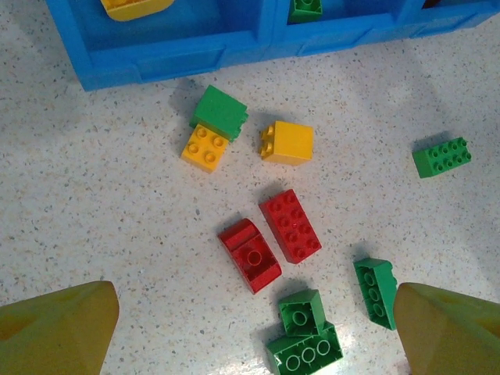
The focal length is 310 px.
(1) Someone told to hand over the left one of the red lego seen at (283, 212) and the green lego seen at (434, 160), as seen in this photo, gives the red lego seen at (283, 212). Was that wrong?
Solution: no
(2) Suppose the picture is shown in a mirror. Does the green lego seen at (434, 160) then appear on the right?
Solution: no
